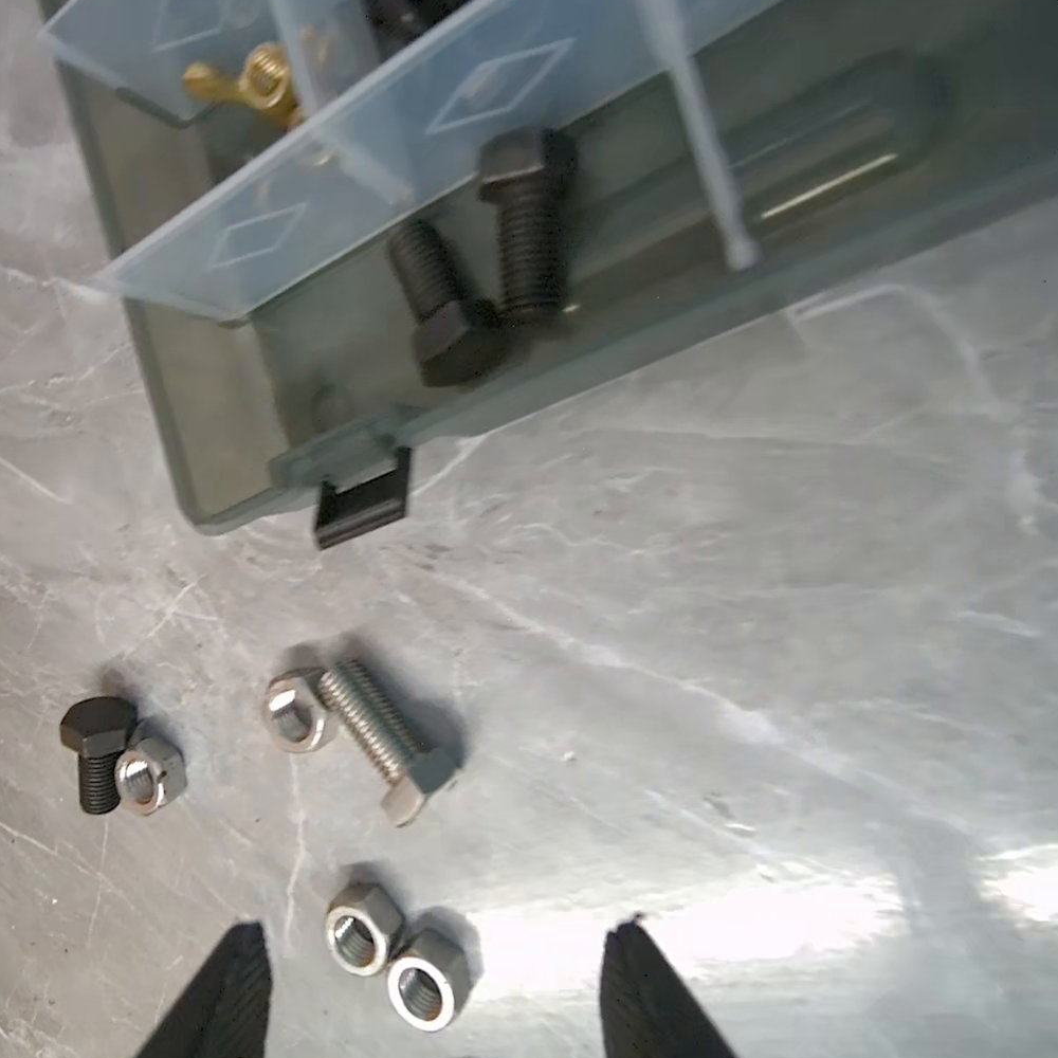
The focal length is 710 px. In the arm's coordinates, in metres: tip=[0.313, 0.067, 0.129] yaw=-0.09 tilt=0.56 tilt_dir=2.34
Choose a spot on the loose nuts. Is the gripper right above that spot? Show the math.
Loose nuts: at (426, 978)
Going straight down, the gripper lands at: (621, 708)
Offset right in the image ≈ -0.059 m
Offset up in the image ≈ -0.092 m
Image right, in the arm's axes = (cos(yaw), sin(yaw)) = (cos(-0.09), sin(-0.09)) = (0.996, -0.090)
Image up, in the arm's axes = (-sin(yaw), cos(yaw)) = (0.090, 0.996)
Move = offset right * image right + offset up * image up = -0.059 * (0.996, -0.090) + (-0.092) * (0.090, 0.996) = (-0.067, -0.086) m
New position = tip + move = (0.313, 0.067) + (-0.067, -0.086) = (0.246, -0.019) m
Length of the move = sqrt((-0.067)^2 + (-0.086)^2) = 0.109 m
Lined up (within 0.02 m)? 0.109 >= 0.02, so no
